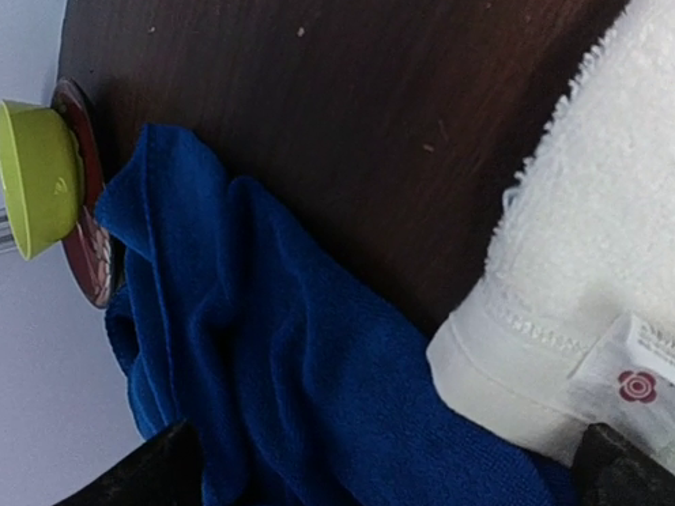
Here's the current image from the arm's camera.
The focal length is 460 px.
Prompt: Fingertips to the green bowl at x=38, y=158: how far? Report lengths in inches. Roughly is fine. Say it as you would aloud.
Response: Ten inches

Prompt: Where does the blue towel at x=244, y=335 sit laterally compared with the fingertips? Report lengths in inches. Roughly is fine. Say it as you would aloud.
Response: Left two inches

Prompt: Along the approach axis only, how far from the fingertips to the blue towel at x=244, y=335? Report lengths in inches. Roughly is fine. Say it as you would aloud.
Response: Two inches

